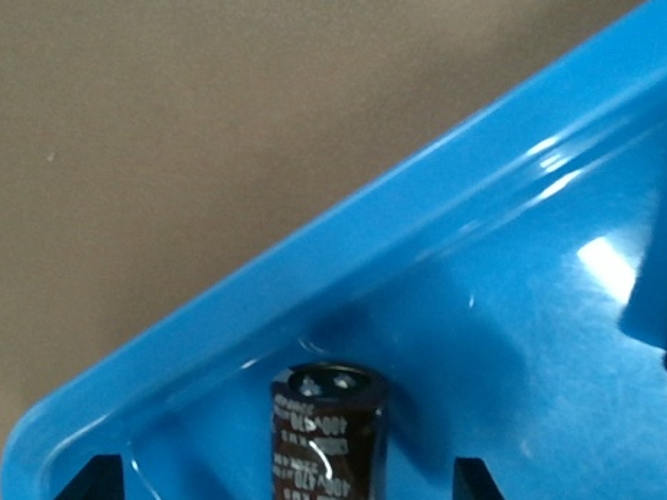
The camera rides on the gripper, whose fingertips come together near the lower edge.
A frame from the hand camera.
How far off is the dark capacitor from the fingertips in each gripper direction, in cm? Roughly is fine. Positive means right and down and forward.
1, -2, -3
